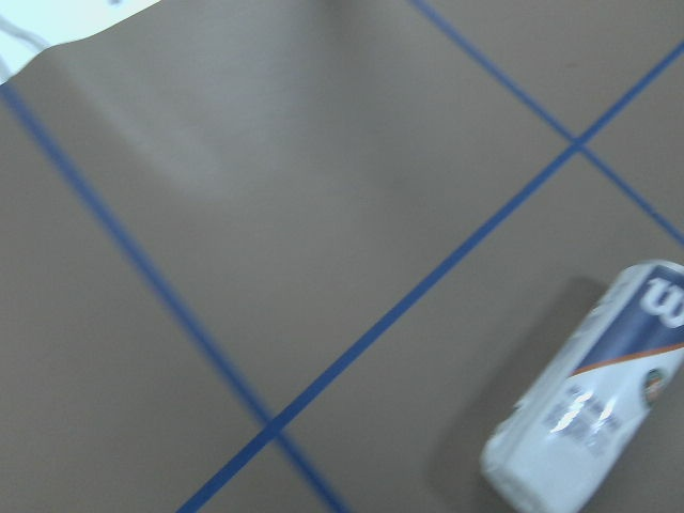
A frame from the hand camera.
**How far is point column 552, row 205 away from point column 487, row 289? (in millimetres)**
About 113 millimetres

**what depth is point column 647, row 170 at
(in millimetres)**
About 505 millimetres

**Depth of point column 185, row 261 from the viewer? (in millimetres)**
About 416 millimetres

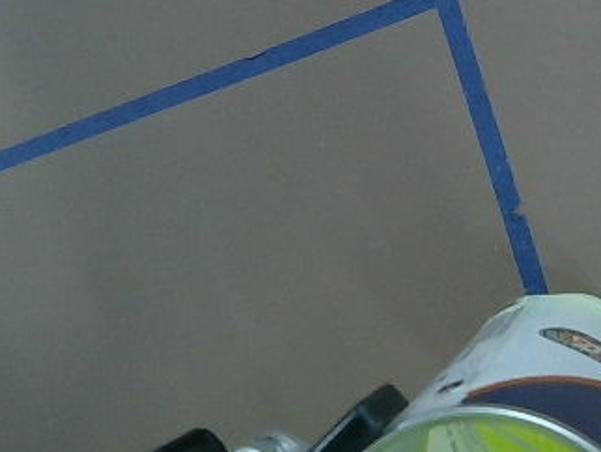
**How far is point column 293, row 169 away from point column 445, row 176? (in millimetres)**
About 72 millimetres

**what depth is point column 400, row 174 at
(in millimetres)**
About 389 millimetres

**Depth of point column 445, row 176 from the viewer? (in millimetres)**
About 382 millimetres

